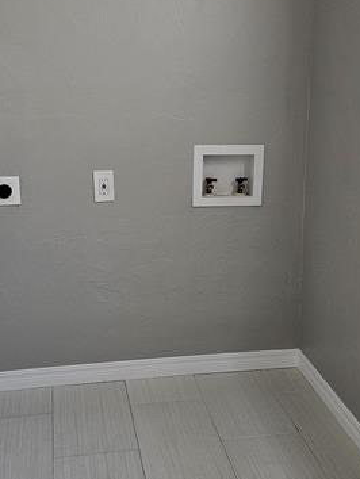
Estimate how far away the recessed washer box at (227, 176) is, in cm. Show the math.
Edges: (192, 176), (263, 176)
True size ≈ 28.3 cm
Size in pixels = 263 − 192 = 71 px
Focal length ≈ 650 px
Distance from the camera = focal length × true size ÷ size in pixels = 650 × 28.3 ÷ 71 = 259.1 cm
